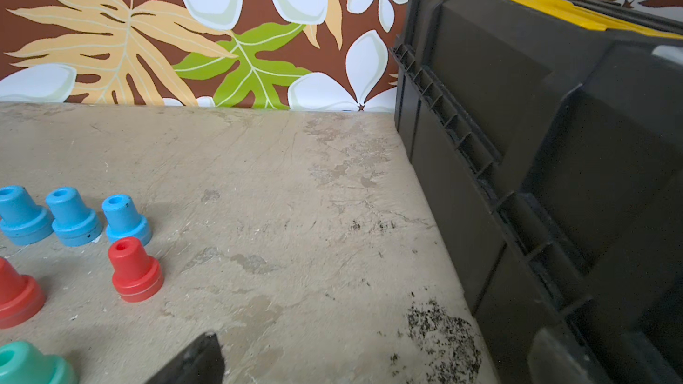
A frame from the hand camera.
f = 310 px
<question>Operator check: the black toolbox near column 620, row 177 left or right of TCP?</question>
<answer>right</answer>
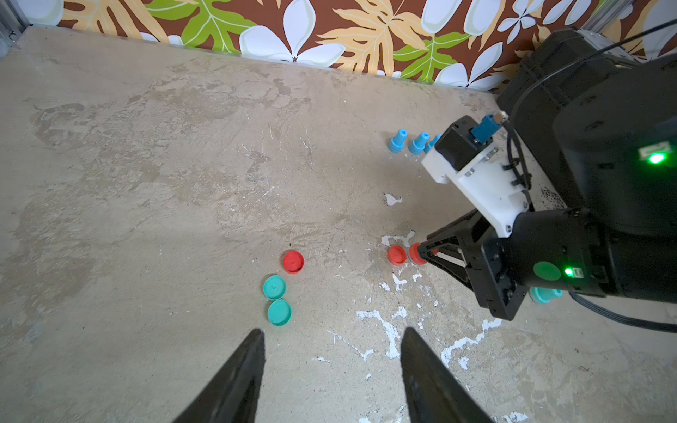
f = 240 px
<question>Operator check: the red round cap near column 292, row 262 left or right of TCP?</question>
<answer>left</answer>
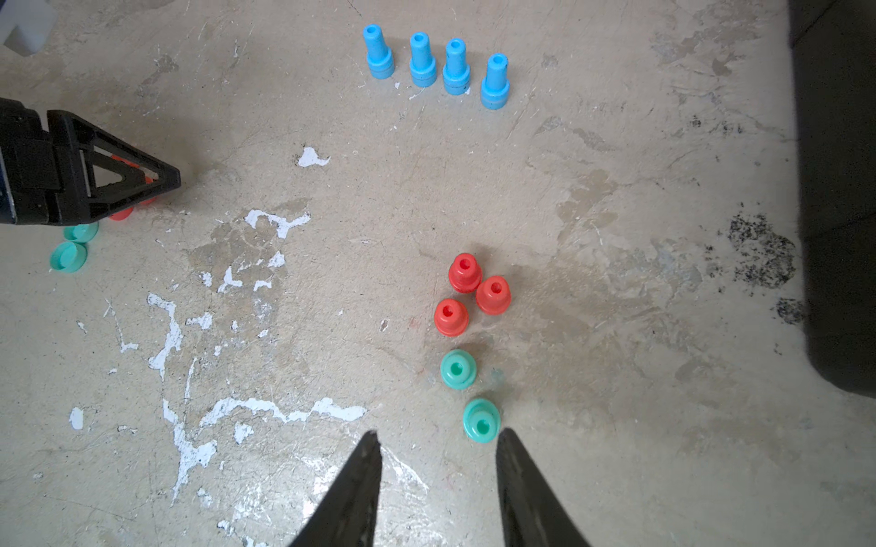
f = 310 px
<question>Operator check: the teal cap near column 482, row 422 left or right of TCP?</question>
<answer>right</answer>
